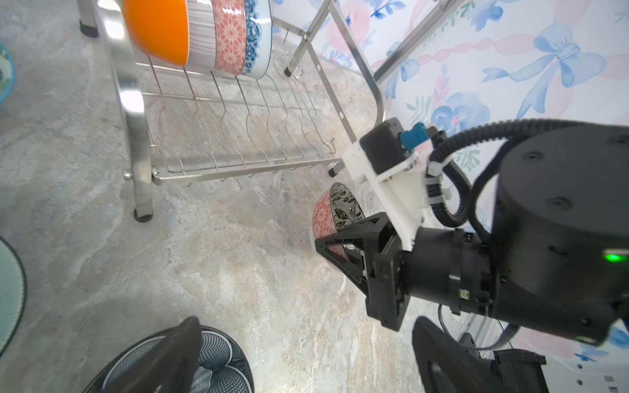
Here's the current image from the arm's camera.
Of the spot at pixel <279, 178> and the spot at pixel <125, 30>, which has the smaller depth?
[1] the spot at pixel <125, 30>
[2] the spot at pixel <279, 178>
[1] the spot at pixel <125, 30>
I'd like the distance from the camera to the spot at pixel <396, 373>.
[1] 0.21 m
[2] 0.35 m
[2] 0.35 m
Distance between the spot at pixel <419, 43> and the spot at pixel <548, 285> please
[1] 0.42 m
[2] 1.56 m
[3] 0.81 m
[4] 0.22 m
[3] 0.81 m
